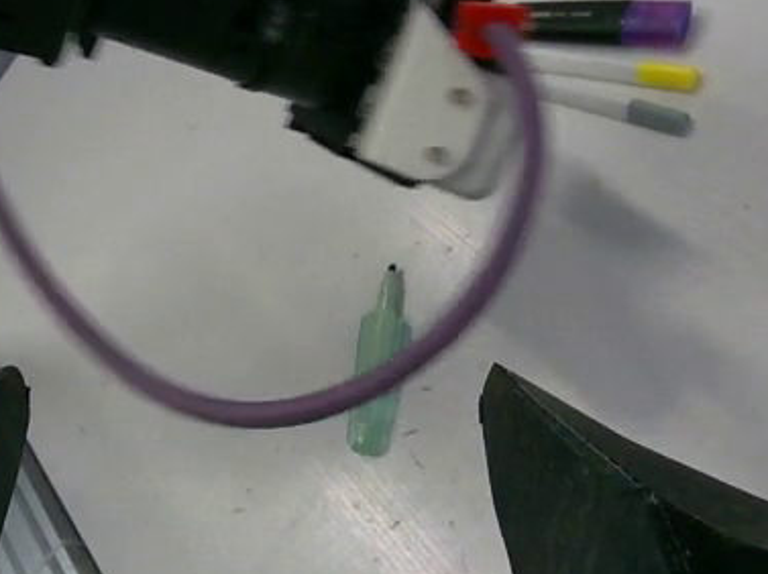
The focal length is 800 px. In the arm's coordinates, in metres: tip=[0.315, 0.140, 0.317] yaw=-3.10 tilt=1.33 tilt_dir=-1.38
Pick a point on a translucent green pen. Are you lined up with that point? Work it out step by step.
Translucent green pen: at (381, 334)
Where the gripper would land, going straight down: (613, 541)
Error right in the image ≈ -0.111 m
Error up in the image ≈ 0.125 m
Image right, in the arm's axes = (cos(yaw), sin(yaw)) = (cos(-3.10), sin(-3.10)) = (-0.999, -0.042)
Image up, in the arm's axes = (-sin(yaw), cos(yaw)) = (0.042, -0.999)
Move = error right * image right + error up * image up = -0.111 * (-0.999, -0.042) + 0.125 * (0.042, -0.999) = (0.116, -0.120) m
New position = tip + move = (0.315, 0.140) + (0.116, -0.120) = (0.431, 0.020) m
Length of the move = sqrt(0.116^2 + (-0.120)^2) = 0.167 m
Lined up (within 0.02 m)? 0.167 >= 0.02, so no
